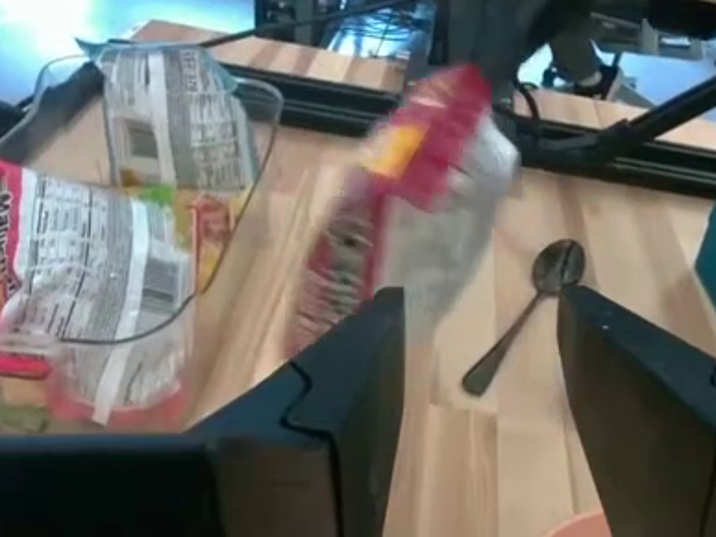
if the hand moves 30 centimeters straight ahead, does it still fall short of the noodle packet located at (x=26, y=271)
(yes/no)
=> No.
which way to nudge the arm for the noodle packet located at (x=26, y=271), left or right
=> I'm going with left.
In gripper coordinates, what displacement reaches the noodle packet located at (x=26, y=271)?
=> Move the gripper 20.3 centimeters left, 6.7 centimeters down and 15.5 centimeters forward.
